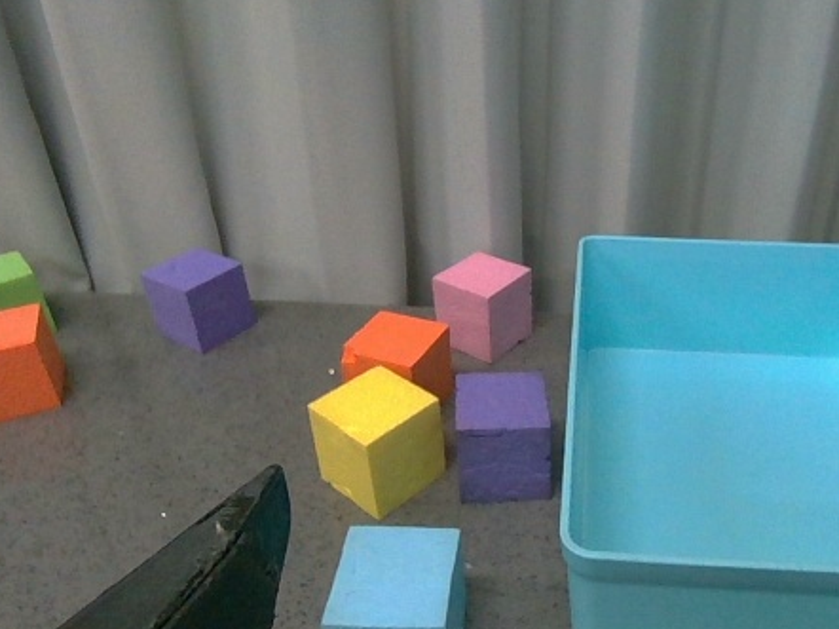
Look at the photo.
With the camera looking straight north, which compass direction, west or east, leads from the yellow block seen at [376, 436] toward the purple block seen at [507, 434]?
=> east
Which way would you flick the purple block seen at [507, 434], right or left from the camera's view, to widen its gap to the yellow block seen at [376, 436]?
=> right
